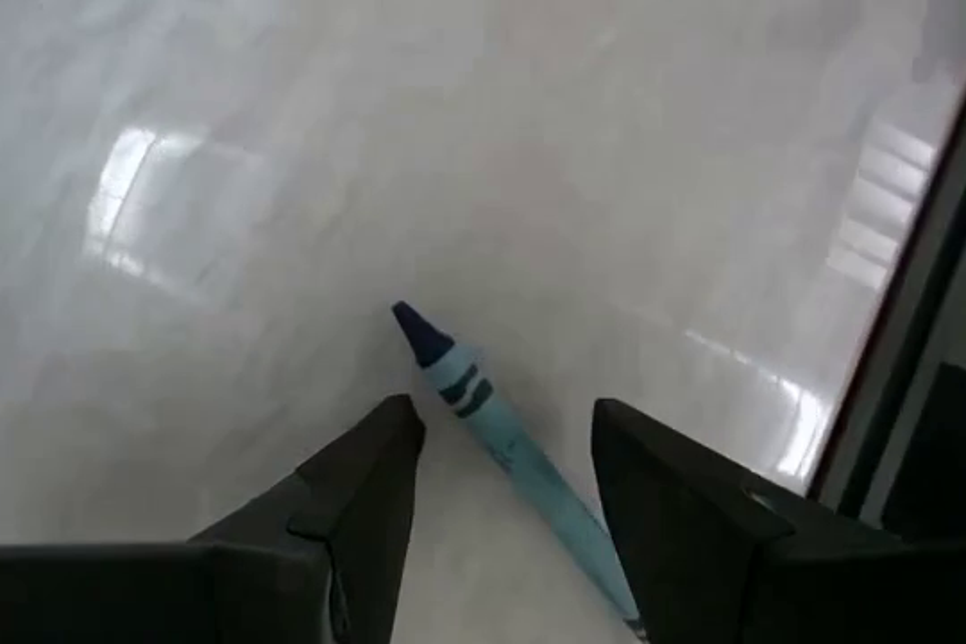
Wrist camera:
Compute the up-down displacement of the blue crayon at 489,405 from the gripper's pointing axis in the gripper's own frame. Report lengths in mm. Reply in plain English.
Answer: Move 4 mm up.
